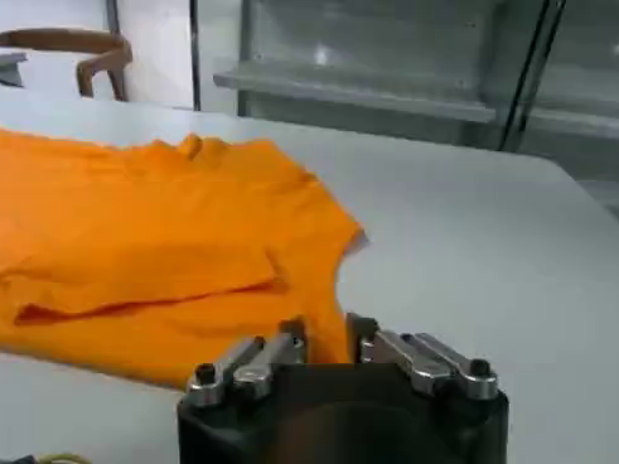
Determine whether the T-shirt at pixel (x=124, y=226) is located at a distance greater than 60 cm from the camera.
Nope
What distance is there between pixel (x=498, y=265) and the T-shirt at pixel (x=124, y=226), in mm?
Roughly 327 mm in a straight line.
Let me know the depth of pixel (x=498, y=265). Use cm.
36 cm or so.
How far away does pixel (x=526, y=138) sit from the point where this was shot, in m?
It's about 1.27 m away.
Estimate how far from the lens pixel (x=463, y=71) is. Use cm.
About 155 cm.
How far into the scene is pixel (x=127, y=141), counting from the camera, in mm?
About 553 mm from the camera.
